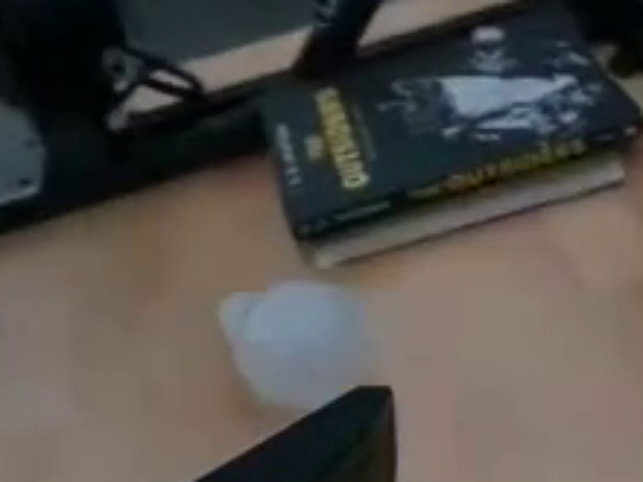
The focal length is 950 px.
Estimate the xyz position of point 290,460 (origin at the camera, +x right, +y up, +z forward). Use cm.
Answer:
(-0.2, -1.9, 8.7)

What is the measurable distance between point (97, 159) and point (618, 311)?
0.351m

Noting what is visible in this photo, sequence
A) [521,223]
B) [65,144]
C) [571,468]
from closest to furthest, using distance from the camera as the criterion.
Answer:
[571,468]
[521,223]
[65,144]

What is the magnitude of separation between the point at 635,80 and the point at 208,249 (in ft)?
0.950

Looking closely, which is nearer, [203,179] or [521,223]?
[521,223]

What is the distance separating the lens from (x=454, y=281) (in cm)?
49.0

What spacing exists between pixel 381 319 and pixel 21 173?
29.3 cm

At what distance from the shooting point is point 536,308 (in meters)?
0.459

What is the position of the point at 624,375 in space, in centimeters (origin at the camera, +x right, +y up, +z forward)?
(13.5, -6.0, 40.6)

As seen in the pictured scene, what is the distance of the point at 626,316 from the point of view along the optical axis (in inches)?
17.06

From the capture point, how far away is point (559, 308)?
453 mm

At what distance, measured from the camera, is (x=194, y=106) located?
0.668m

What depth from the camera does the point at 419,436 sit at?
0.418 meters

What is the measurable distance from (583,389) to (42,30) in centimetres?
37.9

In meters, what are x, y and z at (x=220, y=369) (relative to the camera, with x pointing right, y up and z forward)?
(-0.046, -0.064, 0.491)

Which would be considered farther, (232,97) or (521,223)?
(232,97)

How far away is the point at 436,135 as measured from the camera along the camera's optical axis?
55.8 cm

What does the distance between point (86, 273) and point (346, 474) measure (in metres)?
0.530

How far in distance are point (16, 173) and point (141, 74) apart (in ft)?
0.336

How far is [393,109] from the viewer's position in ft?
1.957

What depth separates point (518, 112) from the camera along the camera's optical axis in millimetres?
554

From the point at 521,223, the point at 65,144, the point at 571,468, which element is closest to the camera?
the point at 571,468
